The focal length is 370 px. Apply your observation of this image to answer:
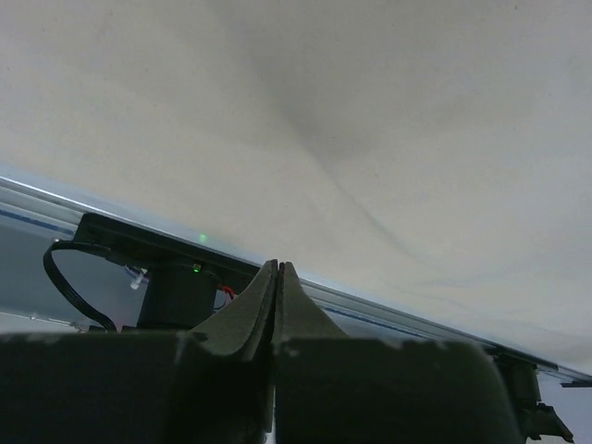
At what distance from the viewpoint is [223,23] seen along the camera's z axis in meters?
0.130

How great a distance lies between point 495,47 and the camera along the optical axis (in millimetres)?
131

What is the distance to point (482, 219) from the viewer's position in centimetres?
23.0

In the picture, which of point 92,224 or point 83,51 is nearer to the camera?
point 83,51

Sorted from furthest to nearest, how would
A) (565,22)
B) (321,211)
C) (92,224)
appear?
(92,224), (321,211), (565,22)

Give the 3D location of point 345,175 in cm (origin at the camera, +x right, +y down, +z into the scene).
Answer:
(2.9, -2.7, 20.2)

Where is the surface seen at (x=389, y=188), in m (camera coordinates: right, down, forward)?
(0.055, -0.020, 0.209)

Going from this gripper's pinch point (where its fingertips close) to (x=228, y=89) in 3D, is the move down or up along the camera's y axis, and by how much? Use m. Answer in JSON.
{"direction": "up", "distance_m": 0.075}

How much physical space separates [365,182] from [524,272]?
0.185 metres

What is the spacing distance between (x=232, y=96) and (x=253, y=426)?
133mm

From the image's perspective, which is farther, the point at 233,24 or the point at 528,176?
the point at 528,176

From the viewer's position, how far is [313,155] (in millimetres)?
190

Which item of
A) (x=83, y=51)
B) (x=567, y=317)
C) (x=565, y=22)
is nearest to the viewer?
(x=565, y=22)

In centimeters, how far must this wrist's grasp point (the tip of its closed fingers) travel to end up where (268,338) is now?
7.4

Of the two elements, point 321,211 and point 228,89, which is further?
point 321,211

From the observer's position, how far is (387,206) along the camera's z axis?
0.741ft

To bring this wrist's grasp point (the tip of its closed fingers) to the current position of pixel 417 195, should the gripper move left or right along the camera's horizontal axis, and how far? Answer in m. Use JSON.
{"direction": "right", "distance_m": 0.078}

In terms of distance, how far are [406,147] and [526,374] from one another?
0.614 m

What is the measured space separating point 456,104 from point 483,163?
45mm

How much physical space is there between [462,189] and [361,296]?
213 millimetres

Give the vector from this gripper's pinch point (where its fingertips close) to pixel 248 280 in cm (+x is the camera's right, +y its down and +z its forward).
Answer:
(-3.9, 3.9, 20.7)

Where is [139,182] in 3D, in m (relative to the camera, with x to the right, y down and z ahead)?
(-0.097, -0.026, 0.228)

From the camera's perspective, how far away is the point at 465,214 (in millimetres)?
226

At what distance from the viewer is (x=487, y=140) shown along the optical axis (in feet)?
0.560

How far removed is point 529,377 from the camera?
1.971ft

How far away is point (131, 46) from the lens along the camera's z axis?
0.141 metres

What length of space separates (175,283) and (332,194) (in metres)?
0.170
